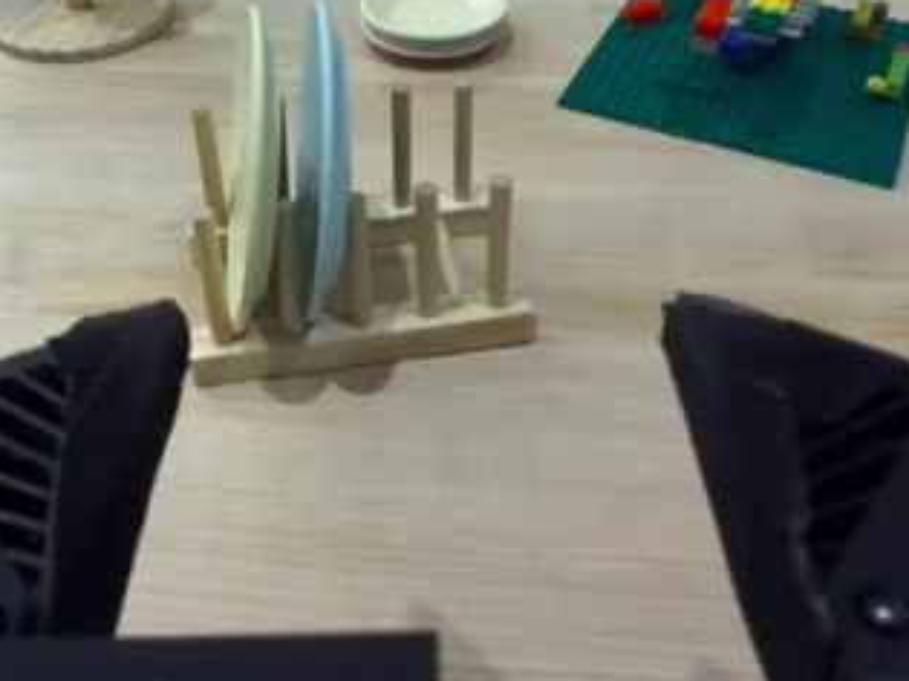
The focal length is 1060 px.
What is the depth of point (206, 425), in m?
0.368
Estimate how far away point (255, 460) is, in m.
0.357
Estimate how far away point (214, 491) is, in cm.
34.6
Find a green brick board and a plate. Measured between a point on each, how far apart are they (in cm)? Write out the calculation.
Green brick board: at (789, 111), depth ≈ 51.8 cm
Plate: at (422, 4), depth ≈ 57.8 cm
Difference in the image plane ≈ 19.1 cm
Depth difference = 57.8 - 51.8 = 6.0 cm
Total distance = √(difference in the image plane² + depth difference²) = √(19.1² + 6.0²) = 20.0 cm
